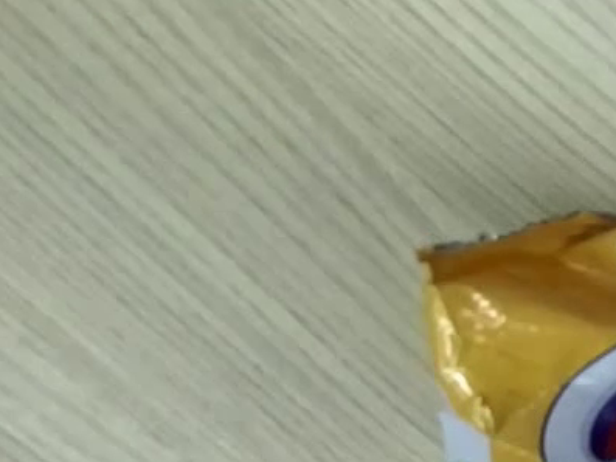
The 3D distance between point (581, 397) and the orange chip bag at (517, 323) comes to 15mm.
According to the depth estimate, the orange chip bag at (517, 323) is 170mm from the camera.
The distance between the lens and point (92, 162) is 266mm.
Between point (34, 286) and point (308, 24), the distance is 86mm.
